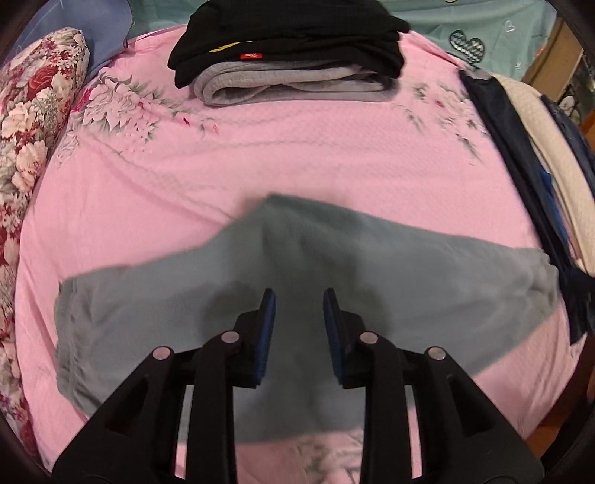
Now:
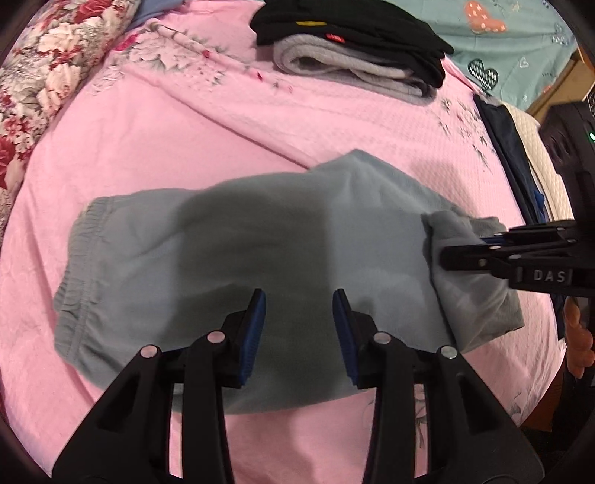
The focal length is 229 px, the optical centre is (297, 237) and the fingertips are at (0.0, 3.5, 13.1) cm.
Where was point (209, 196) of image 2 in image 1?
[144, 269]
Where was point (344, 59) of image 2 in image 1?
[268, 76]
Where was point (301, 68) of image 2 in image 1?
[228, 98]
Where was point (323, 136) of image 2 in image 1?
[246, 180]
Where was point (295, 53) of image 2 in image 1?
[211, 88]
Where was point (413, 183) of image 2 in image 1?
[350, 217]
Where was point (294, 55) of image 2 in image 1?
[211, 90]
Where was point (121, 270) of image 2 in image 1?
[89, 337]
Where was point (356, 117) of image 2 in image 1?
[291, 141]
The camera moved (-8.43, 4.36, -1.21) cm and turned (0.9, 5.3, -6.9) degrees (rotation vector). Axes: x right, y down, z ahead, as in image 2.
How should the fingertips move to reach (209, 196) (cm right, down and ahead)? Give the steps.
In image 1: (144, 269)
Lens distortion: too large to triangulate
Depth by eye ≈ 14.1 cm
Right of the camera ≈ -5.7 cm
Down from the camera ≈ -2.7 cm
From the fingertips = (right, down, depth) − fingertips = (-5.7, -2.7, 14.1) − (0.0, 3.5, 13.1) = (-5.7, -6.2, 1.0) cm
Between the fingers? no
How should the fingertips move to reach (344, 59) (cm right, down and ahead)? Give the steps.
In image 1: (268, 76)
Lens distortion: too large to triangulate
Depth by eye ≈ 20.8 cm
Right of the camera ≈ 5.7 cm
Down from the camera ≈ -21.3 cm
From the fingertips = (right, down, depth) − fingertips = (5.7, -21.3, 20.8) − (0.0, 3.5, 13.1) = (5.7, -24.8, 7.7) cm
Between the fingers? no
